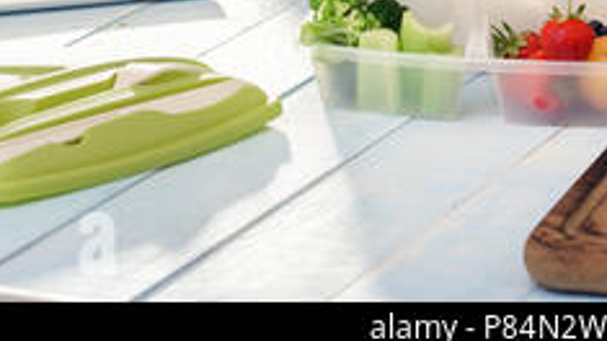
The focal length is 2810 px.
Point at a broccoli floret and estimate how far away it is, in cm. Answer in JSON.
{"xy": [337, 29], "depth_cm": 152.9}
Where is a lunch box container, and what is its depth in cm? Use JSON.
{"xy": [515, 78], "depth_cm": 150.2}
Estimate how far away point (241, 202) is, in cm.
140.3
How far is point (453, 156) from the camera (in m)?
1.464
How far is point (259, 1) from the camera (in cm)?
178.4
